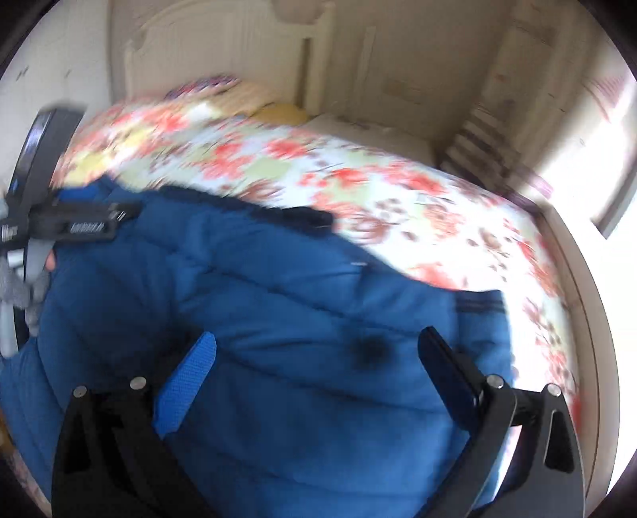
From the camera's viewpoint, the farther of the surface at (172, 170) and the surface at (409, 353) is the surface at (172, 170).
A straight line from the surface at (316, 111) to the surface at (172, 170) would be 92.3 centimeters long.
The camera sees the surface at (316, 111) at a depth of 100.4 centimeters.
